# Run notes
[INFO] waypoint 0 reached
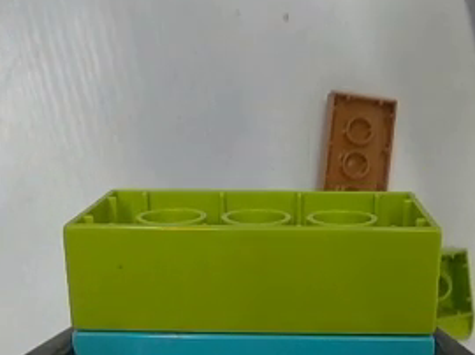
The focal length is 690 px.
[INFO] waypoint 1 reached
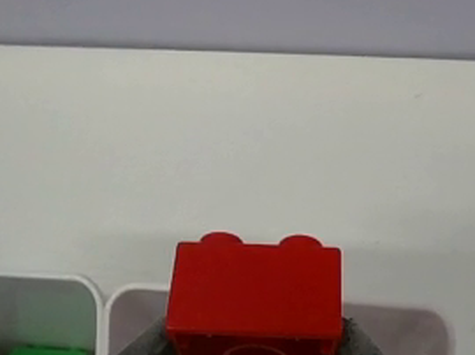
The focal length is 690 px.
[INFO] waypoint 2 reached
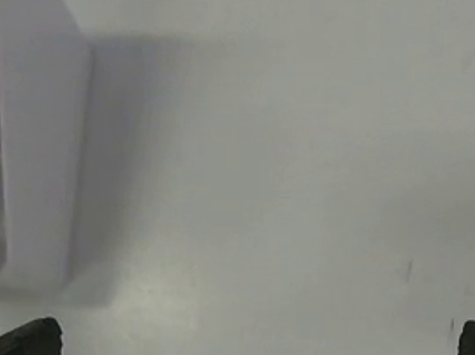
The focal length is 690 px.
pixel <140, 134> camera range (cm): 38.1
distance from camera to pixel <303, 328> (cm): 34.0
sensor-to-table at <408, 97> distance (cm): 36.6
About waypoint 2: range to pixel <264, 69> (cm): 38.1
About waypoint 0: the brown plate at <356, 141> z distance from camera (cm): 32.1
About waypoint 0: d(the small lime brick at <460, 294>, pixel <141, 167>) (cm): 16.0
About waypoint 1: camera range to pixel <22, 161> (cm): 37.8
